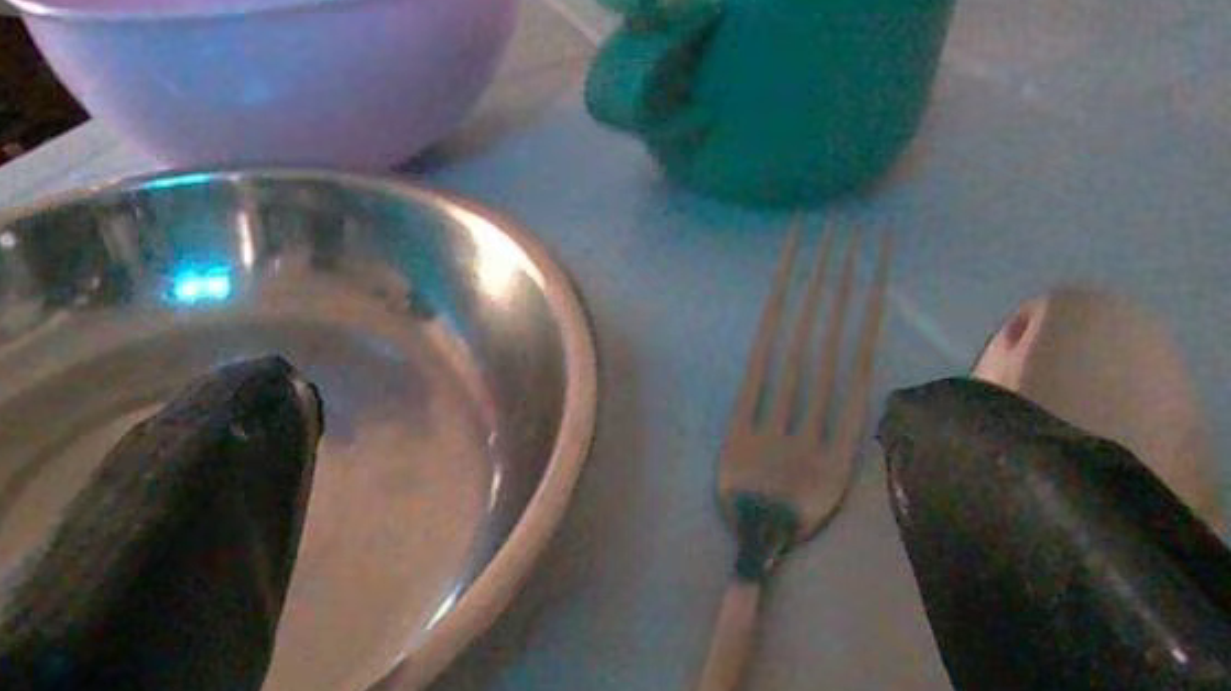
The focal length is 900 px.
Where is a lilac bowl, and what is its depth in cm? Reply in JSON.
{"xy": [309, 27], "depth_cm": 19.2}
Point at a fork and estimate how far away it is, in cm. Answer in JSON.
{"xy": [793, 434], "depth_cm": 15.6}
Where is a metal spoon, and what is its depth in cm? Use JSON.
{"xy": [1082, 351], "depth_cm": 13.9}
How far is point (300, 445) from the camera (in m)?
0.09
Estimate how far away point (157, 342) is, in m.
0.19
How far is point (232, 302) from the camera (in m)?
0.20
